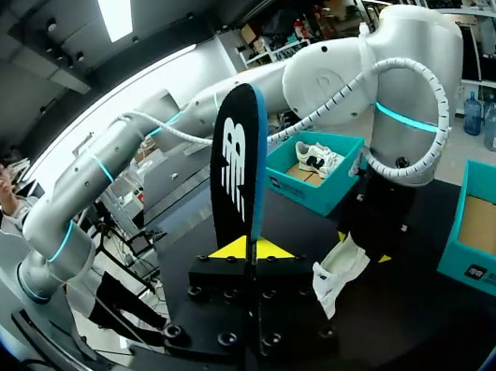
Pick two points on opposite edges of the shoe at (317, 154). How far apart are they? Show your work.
True span ≈ 11.9 cm
Endpoints: (311, 170), (322, 145)
Span in the image = sqrt((322 - 311)^2 + (170 - 145)^2) = 27 px
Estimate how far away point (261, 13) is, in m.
3.676
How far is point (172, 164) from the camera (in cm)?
211.3
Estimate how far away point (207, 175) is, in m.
1.408
